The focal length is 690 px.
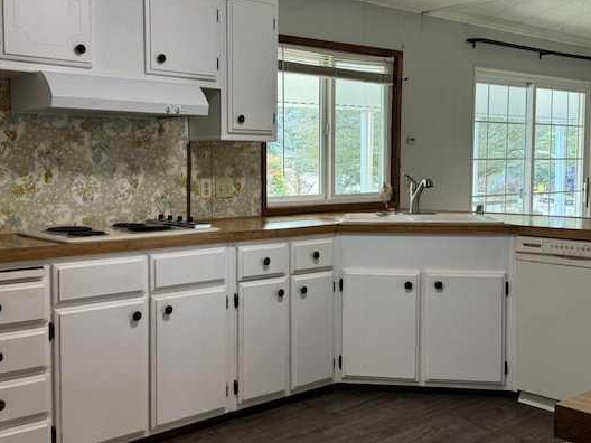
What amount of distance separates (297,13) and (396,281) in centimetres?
168

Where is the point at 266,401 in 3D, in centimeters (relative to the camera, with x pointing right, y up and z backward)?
(-14, -86, -334)

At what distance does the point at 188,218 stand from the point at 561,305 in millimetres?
1825

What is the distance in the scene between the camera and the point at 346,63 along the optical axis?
4.37 meters

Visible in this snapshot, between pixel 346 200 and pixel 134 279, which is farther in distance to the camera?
pixel 346 200

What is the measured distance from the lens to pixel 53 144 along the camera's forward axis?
3.06m

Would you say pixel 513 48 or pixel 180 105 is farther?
pixel 513 48

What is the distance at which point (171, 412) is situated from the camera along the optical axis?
2.94 m

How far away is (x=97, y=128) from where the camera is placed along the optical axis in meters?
3.20

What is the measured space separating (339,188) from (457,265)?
1.14 meters

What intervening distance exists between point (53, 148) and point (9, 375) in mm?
1062

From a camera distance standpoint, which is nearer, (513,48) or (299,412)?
(299,412)

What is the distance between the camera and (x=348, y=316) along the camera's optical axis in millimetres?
3600

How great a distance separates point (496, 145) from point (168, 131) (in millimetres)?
3034

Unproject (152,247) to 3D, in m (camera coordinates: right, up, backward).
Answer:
(-0.58, -0.11, -2.81)

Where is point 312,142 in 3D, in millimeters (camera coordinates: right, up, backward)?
(107, 488, -4273)

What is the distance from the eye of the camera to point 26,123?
297cm

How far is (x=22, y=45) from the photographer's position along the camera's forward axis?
8.72 ft

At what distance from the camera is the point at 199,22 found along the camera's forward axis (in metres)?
3.22

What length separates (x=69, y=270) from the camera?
258 cm

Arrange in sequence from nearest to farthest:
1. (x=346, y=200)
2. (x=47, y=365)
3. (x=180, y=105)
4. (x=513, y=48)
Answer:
(x=47, y=365) → (x=180, y=105) → (x=346, y=200) → (x=513, y=48)

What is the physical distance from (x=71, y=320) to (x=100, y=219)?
0.74m

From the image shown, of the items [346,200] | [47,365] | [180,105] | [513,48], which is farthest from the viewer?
[513,48]
